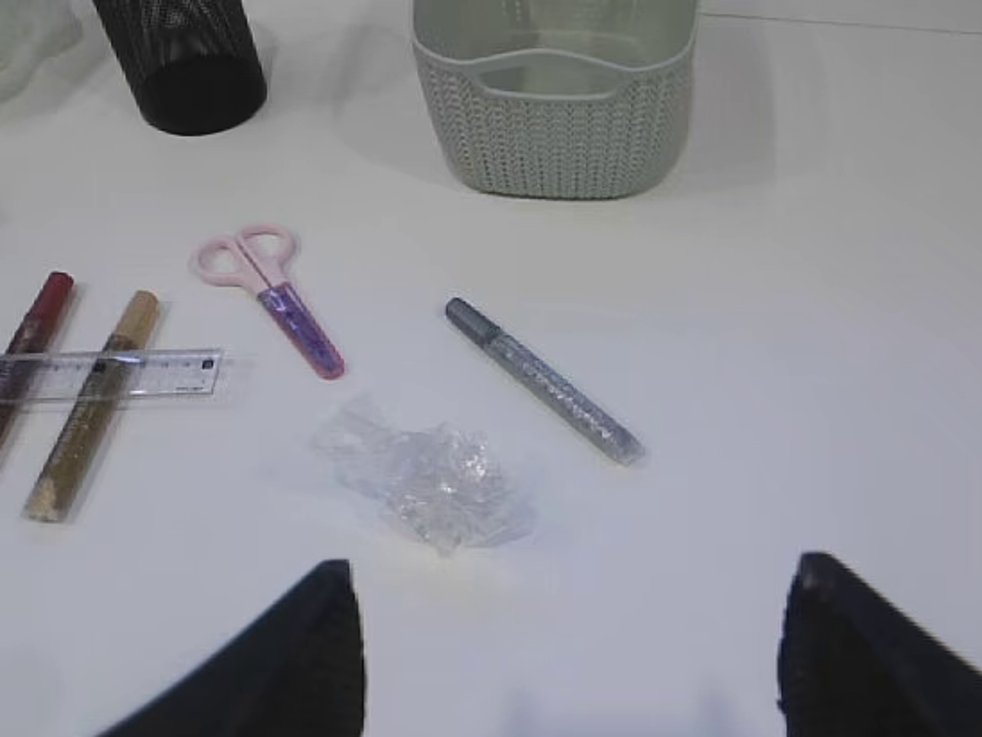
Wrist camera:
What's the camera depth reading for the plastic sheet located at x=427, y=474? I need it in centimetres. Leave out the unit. 40
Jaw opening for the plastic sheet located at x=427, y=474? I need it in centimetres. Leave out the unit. 5
